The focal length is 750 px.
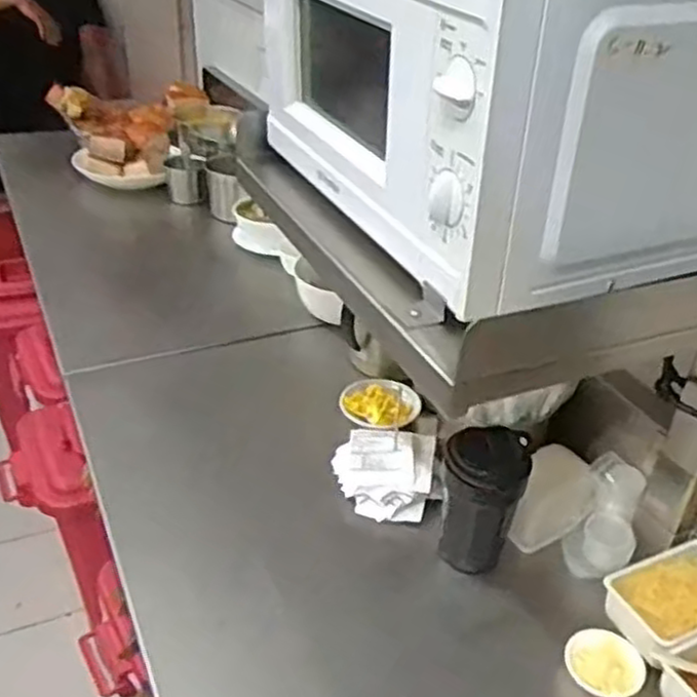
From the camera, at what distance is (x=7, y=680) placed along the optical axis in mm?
1589

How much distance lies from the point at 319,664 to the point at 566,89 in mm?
556

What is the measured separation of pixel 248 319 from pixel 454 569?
845 millimetres

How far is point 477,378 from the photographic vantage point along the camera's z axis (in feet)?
1.723

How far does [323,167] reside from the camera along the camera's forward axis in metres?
0.772

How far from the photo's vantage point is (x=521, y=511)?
2.777 feet

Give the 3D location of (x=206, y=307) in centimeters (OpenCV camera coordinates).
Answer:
(-28.1, -7.9, 152.0)

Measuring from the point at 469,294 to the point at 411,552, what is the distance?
402 mm

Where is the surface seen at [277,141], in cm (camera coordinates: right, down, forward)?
(-7.8, -22.9, 85.8)

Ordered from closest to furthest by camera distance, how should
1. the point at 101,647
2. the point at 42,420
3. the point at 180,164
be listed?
the point at 101,647, the point at 42,420, the point at 180,164

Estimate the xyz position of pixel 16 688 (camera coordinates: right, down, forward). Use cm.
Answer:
(-70.3, 72.2, 157.8)

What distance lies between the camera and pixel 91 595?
1.224 metres

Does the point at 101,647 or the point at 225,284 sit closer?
the point at 101,647

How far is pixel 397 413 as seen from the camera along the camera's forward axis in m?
1.037

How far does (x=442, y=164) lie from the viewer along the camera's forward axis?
54.9cm

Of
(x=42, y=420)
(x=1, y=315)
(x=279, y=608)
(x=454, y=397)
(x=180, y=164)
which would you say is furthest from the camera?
(x=1, y=315)

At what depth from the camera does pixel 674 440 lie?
2.438ft

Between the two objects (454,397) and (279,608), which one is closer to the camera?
(454,397)

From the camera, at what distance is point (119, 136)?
1682 mm

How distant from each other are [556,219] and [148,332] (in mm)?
944

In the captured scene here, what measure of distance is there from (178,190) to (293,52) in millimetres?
860

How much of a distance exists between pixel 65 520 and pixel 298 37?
2.874 feet

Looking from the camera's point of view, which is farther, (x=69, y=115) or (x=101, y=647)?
(x=69, y=115)
